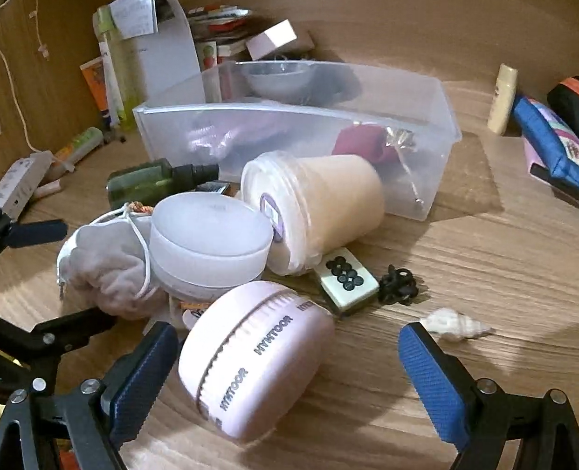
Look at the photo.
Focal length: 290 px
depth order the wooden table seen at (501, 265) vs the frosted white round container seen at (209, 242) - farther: The wooden table.
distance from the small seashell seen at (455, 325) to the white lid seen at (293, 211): 0.10 m.
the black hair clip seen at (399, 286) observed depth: 0.15 m.
